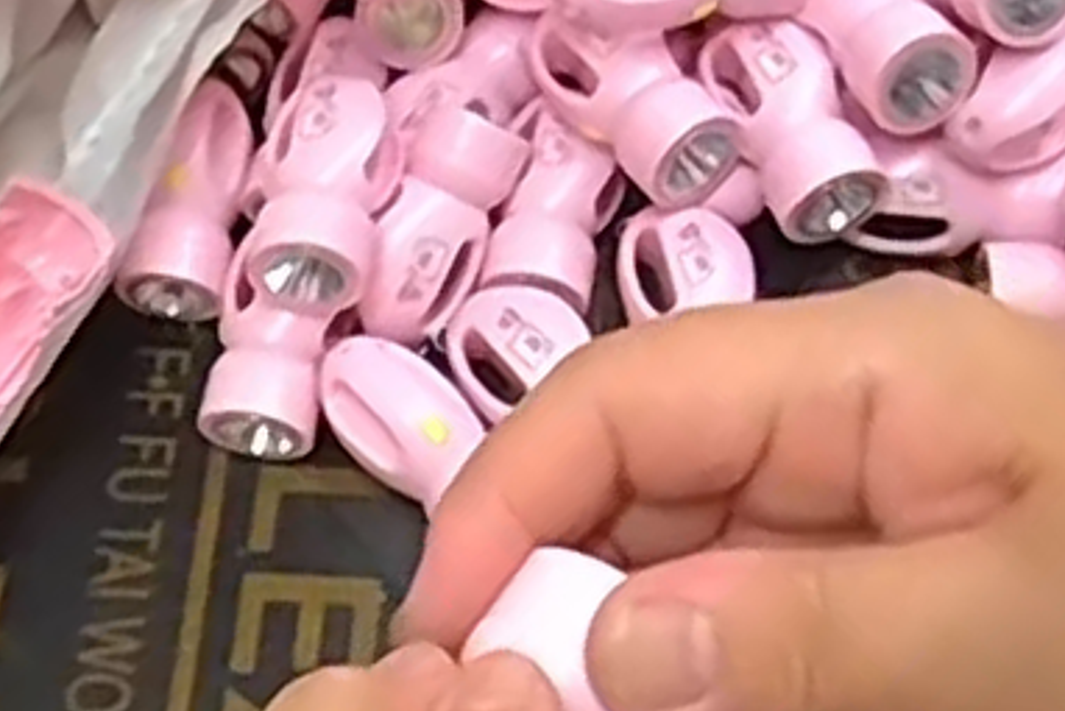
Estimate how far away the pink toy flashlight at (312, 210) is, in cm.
41.6
